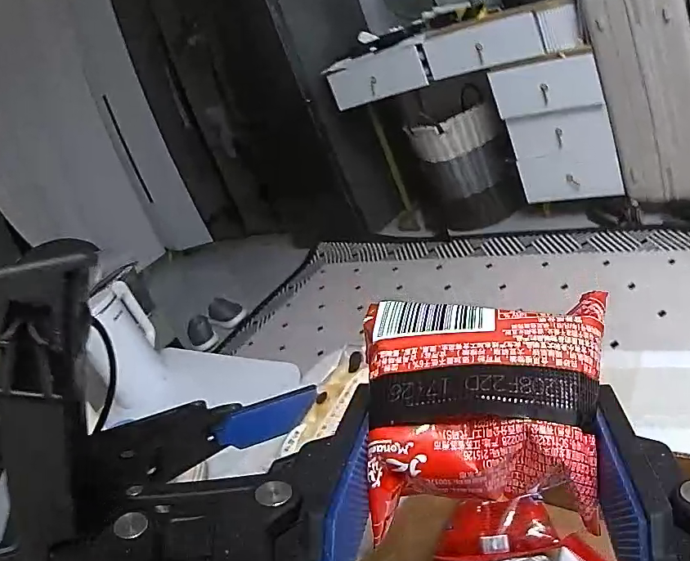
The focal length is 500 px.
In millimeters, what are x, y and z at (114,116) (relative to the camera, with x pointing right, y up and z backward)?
(-1759, 1141, -3273)

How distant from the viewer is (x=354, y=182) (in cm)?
230.6

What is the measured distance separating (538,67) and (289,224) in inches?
64.74

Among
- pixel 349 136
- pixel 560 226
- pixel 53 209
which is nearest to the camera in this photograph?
pixel 560 226

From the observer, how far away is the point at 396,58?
5.802 feet

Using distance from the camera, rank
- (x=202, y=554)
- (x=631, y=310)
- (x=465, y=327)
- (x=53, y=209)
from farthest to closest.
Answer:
1. (x=53, y=209)
2. (x=631, y=310)
3. (x=465, y=327)
4. (x=202, y=554)

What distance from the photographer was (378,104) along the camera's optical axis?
2054 mm

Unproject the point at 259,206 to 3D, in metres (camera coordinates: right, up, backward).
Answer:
(-0.514, 0.424, -2.916)

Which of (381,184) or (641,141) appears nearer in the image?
(641,141)

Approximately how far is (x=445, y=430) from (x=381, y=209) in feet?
7.652

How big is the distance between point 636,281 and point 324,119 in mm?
1483

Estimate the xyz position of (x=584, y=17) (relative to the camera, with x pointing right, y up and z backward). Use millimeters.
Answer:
(715, 853, -1308)

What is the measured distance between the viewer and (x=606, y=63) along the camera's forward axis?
1333 mm

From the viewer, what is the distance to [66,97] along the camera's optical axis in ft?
10.470

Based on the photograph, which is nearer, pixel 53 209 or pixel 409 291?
pixel 409 291

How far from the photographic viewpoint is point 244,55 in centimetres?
222.4

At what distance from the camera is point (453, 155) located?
1.898 metres

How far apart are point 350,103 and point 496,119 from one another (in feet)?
1.968

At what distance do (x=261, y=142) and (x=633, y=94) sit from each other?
1.801m

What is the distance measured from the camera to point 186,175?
10.422 feet

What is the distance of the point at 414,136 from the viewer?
1.963 metres

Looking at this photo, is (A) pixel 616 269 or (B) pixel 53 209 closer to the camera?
(A) pixel 616 269

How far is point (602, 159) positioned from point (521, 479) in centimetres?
173.8
